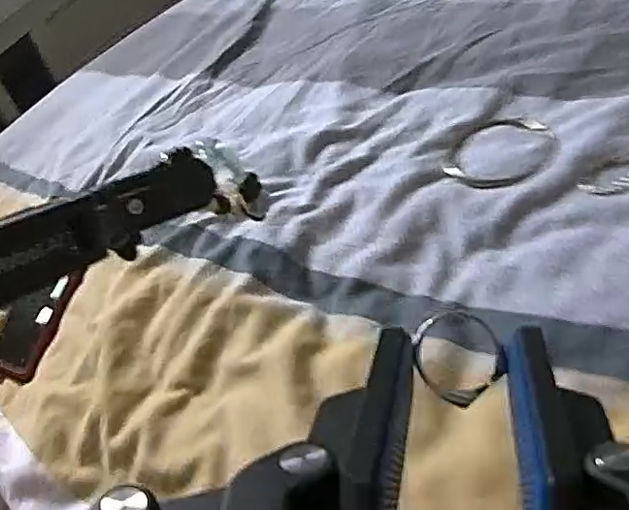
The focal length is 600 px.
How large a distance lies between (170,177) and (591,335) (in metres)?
0.191

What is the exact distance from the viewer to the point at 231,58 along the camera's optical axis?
63.3 cm

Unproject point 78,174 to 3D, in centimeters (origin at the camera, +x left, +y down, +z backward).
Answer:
(24.8, -7.5, -58.0)

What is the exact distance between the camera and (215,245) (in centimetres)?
40.5

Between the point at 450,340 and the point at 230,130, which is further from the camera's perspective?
the point at 230,130

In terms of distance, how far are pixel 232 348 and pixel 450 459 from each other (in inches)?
5.79

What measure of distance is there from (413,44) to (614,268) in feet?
1.030

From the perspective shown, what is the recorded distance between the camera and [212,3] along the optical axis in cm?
82.8

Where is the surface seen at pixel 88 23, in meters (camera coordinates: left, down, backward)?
(0.607, -0.558, -1.373)

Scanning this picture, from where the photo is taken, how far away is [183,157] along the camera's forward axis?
8.41 inches

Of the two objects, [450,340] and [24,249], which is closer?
[24,249]

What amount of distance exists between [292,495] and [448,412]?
0.197 meters

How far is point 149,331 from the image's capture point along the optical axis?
1.252 ft

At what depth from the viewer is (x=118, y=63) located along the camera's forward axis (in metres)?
0.780

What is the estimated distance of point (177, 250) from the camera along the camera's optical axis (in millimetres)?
421

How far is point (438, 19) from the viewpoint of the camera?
0.520 metres

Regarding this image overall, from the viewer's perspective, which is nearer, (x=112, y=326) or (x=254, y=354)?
(x=254, y=354)
